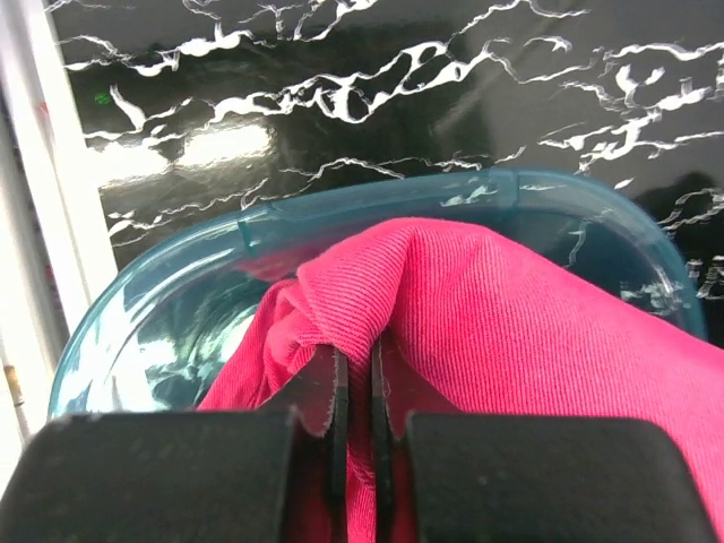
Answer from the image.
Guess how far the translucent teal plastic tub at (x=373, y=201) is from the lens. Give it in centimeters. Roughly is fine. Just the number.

16

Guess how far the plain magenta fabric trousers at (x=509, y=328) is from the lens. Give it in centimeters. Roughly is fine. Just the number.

14

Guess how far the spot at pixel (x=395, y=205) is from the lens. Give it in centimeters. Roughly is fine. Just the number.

16

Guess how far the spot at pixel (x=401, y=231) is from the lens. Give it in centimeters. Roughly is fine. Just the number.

14

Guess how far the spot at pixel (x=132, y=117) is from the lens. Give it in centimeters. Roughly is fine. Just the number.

22

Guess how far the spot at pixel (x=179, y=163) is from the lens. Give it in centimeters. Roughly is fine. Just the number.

22

